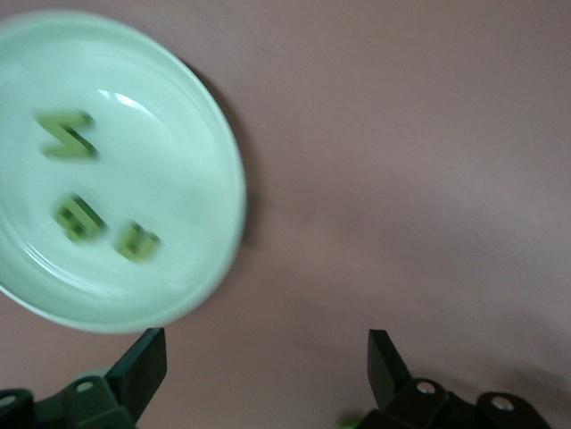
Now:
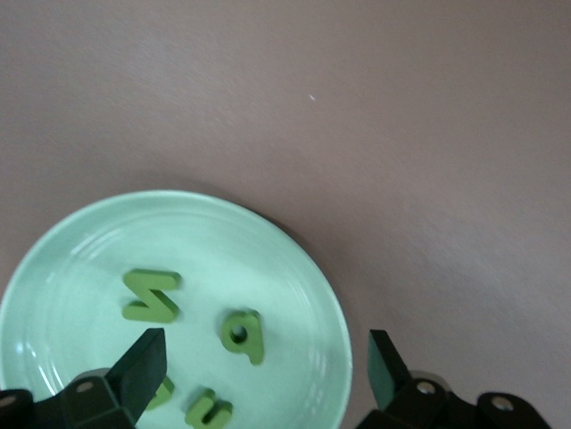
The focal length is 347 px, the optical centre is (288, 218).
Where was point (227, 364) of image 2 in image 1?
[146, 197]
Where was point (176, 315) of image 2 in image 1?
[92, 153]
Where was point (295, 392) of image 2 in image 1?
[208, 218]
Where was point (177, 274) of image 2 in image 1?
[90, 116]
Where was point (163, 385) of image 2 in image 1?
[90, 218]
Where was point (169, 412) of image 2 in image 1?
[103, 247]
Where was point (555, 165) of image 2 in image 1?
out of view
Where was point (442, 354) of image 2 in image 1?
[342, 175]
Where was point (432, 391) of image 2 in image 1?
on the gripper
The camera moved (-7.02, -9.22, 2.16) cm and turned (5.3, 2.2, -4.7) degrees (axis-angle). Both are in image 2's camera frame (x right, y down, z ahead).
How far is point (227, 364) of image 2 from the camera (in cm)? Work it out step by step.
Match in image 1: (146, 197)
Lens distortion: small
Corrected for the turn = (146, 197) rotated by (-5.3, -2.2, 4.7) degrees = (132, 217)
Parallax in y = 217 - 364 = -147 px
Pixels from centre = 217 - 218 = -1 px
Depth = (focal length · move down - pixels from centre · move ahead) / parallax = (347 · (-9.22) - (-1) · 2.16) / (-147) = (-3199.34 - (-2.16)) / (-147) = -3197.18 / (-147) = 21.7 cm
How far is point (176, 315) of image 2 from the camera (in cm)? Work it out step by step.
Match in image 1: (92, 153)
Lens distortion: small
Corrected for the turn = (92, 153) rotated by (-5.3, -2.2, 4.7) degrees = (82, 168)
Parallax in y = 168 - 315 = -147 px
Pixels from centre = 168 - 218 = -50 px
Depth = (focal length · move down - pixels from centre · move ahead) / parallax = (347 · (-9.22) - (-50) · 2.16) / (-147) = (-3199.34 - (-108)) / (-147) = -3091.34 / (-147) = 21.0 cm
